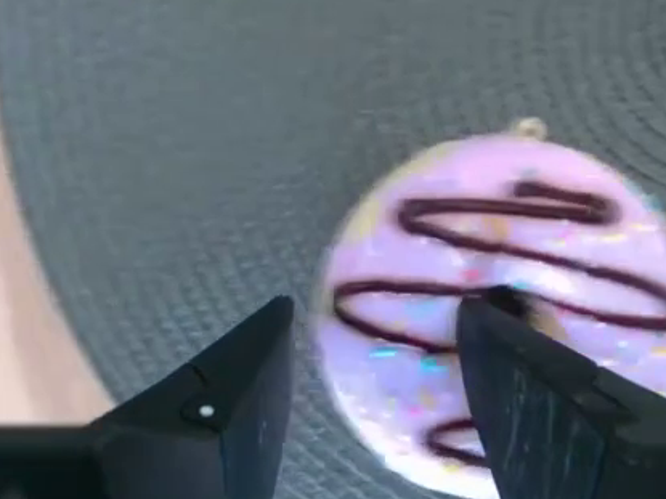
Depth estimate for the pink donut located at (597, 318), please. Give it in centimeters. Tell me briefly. The pink donut located at (597, 318) is at a depth of 8.7 cm.
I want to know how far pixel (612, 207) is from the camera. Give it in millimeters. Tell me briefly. The depth of pixel (612, 207) is 83 mm.
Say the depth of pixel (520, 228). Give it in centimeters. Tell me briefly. Pixel (520, 228) has a depth from the camera of 8.4 cm.
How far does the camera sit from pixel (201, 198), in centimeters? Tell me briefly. The estimated depth of pixel (201, 198) from the camera is 11.2 cm.
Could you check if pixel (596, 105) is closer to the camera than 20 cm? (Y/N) Y
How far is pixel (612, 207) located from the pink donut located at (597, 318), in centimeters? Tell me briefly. Taking depth into account, pixel (612, 207) and the pink donut located at (597, 318) are 1.9 cm apart.
